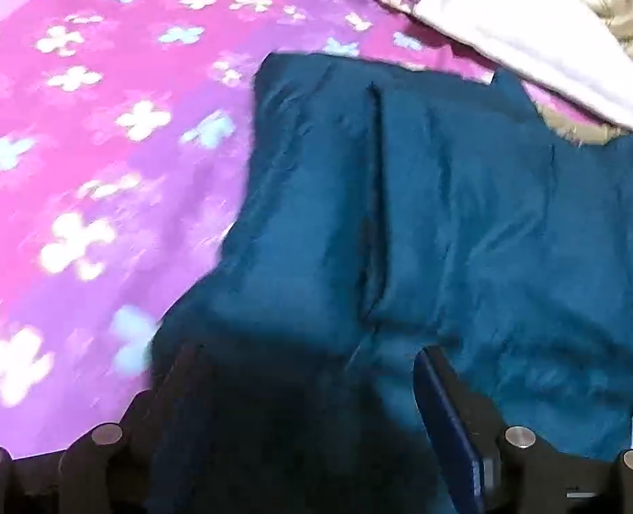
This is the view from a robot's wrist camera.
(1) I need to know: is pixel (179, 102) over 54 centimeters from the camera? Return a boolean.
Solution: false
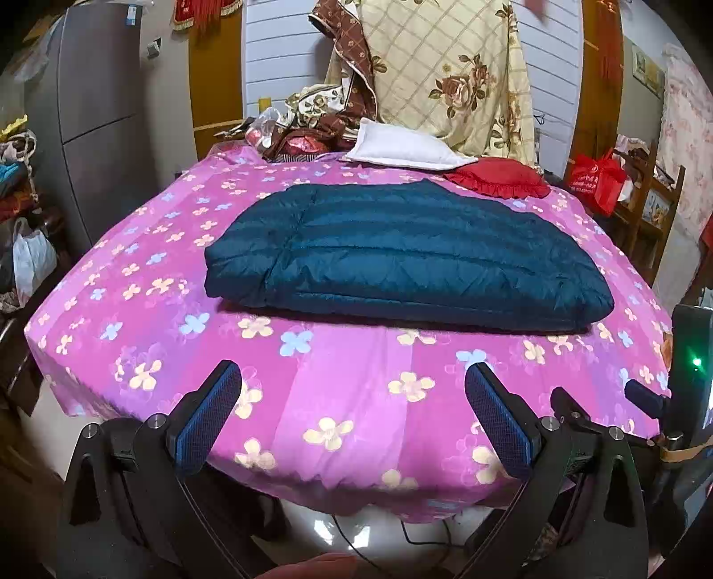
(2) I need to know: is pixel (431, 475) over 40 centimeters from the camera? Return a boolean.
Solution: false
